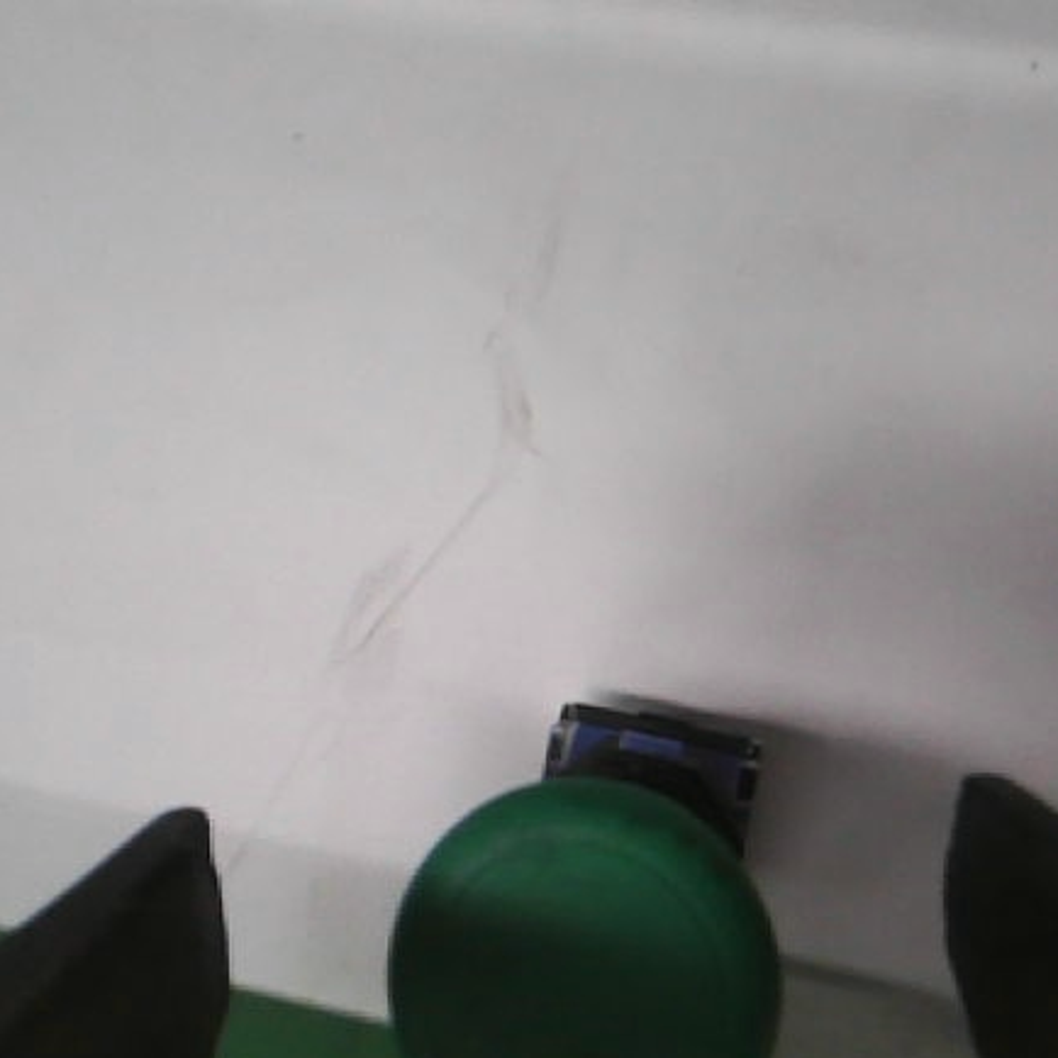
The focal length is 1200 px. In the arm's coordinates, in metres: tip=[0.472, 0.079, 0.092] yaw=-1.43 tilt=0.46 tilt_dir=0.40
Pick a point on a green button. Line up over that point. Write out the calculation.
Green button: at (586, 964)
Spot straight below the gripper: (603, 886)
Offset right in the picture: about -0.002 m
Offset up in the picture: about -0.007 m
Picture right, in the arm's axes = (cos(yaw), sin(yaw)) = (cos(-1.43), sin(-1.43)) = (0.140, -0.990)
Picture up, in the arm's axes = (-sin(yaw), cos(yaw)) = (0.990, 0.140)
Move = offset right * picture right + offset up * picture up = -0.002 * (0.140, -0.990) + (-0.007) * (0.990, 0.140) = (-0.007, 0.001) m
Target = tip + move = (0.472, 0.079) + (-0.007, 0.001) = (0.465, 0.080) m
Length of the move = sqrt((-0.007)^2 + 0.001^2) = 0.007 m
Lined up before moving (within 0.02 m)? 0.007 < 0.02, so yes
